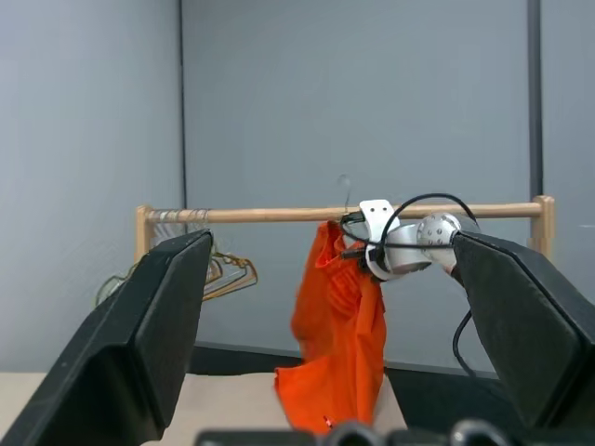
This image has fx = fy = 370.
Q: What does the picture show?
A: A white robot arm is at a wooden clothes rail with an orange garment hanging below it, seen from between two dark gripper jaws.
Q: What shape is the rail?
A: It is a long, straight bar.
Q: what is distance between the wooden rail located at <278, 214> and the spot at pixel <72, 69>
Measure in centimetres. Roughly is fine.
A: 71 centimetres
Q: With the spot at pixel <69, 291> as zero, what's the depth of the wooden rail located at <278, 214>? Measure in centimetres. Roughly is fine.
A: -21 centimetres
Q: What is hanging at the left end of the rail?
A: Those are clothes hangers.
